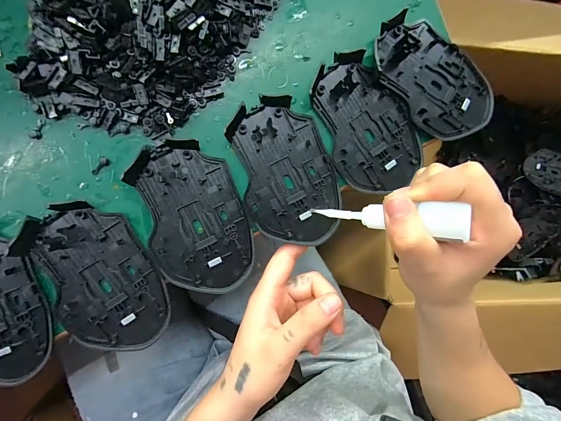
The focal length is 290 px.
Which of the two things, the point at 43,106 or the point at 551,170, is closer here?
the point at 43,106

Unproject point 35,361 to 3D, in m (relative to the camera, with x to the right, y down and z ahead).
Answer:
(-0.173, 0.107, 0.204)

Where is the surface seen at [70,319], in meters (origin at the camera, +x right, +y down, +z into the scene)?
(-0.150, 0.078, 0.208)

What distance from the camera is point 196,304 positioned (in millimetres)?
385

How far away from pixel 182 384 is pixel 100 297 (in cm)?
19.8

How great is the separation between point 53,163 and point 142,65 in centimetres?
9.4

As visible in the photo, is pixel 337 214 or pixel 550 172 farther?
pixel 550 172

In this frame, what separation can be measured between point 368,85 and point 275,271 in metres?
0.167

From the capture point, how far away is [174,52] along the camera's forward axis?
19.7 cm

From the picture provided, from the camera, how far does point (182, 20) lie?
0.192 m

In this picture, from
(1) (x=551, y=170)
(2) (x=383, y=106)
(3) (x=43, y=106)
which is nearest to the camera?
(3) (x=43, y=106)

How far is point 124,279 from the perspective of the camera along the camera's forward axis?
0.700 ft

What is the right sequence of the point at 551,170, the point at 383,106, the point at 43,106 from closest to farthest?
the point at 43,106 < the point at 383,106 < the point at 551,170

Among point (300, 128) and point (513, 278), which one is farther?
point (513, 278)

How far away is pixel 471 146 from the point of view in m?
0.573

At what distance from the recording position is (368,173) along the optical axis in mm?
236

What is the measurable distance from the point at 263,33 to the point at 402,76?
115mm

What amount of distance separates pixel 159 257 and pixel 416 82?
0.805ft

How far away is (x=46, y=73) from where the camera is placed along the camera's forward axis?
191 mm

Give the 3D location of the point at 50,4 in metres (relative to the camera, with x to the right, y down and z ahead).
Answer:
(-0.150, -0.134, 0.189)

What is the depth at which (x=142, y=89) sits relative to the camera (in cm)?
20.0

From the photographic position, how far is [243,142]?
0.725 feet

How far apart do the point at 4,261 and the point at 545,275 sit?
731 mm
